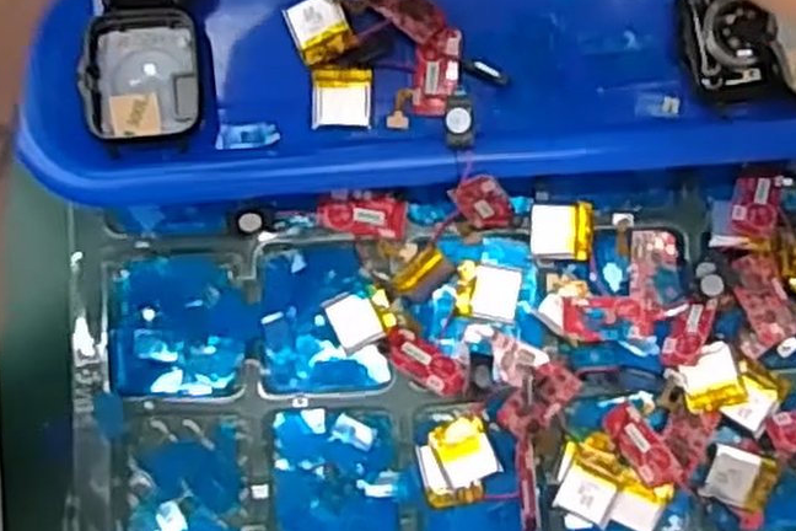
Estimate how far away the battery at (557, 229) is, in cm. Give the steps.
Endpoints: (529, 232), (593, 232)
True size ~ 2.1 cm
Size in the image = 593 - 529 = 64 px
Focal length ~ 990 px
Distance = focal length * true size / size in the image = 990 * 2.1 / 64 = 32.5 cm
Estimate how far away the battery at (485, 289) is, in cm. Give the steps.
Endpoints: (457, 289), (519, 299)
True size ~ 2.1 cm
Size in the image = sqrt((519 - 457)**2 + (299 - 289)**2) = 63 px
Distance = focal length * true size / size in the image = 990 * 2.1 / 63 = 33.0 cm
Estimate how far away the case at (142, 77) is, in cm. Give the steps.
Endpoints: (142, 9), (142, 143)
True size ~ 4.3 cm
Size in the image = 143 - 9 = 134 px
Distance = focal length * true size / size in the image = 990 * 4.3 / 134 = 31.8 cm
